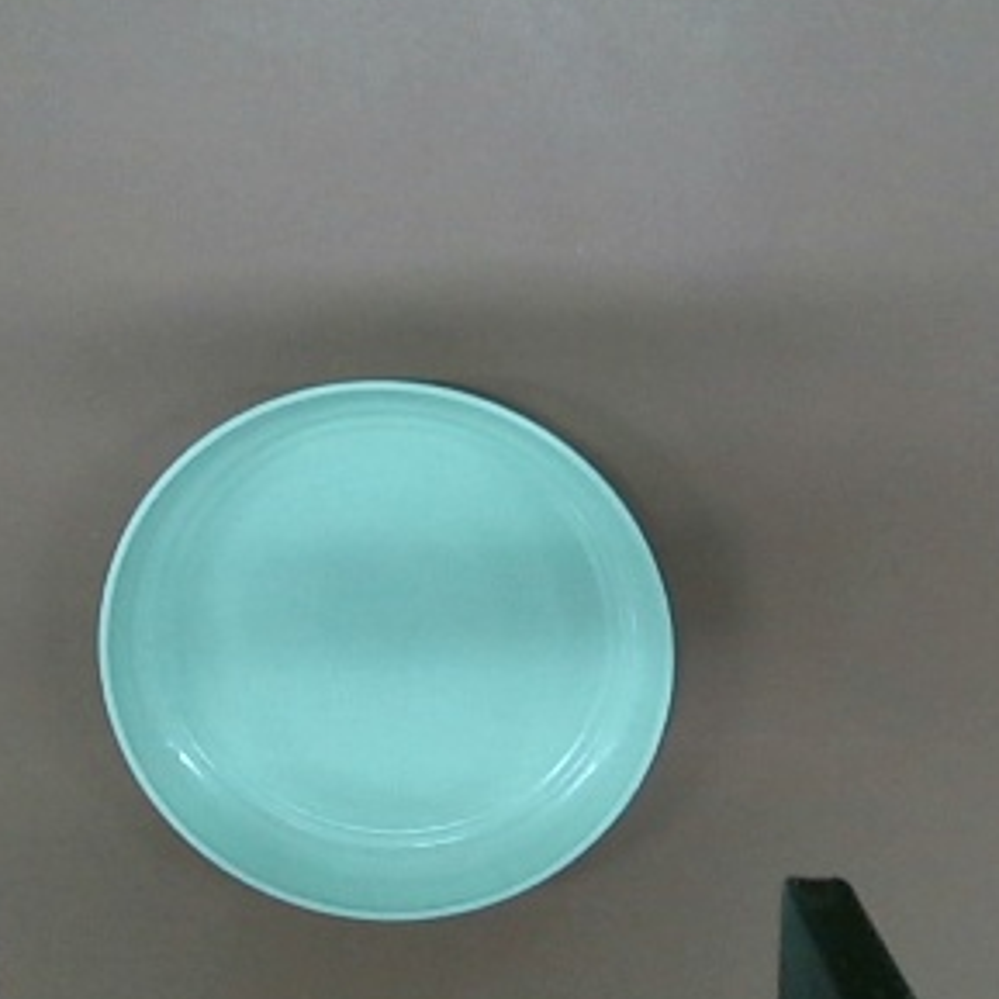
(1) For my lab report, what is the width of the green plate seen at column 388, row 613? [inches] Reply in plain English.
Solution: The true width of the green plate seen at column 388, row 613 is 7.7 inches.
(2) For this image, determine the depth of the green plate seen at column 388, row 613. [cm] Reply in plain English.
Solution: In this image, the depth of the green plate seen at column 388, row 613 is roughly 47.5 centimeters.
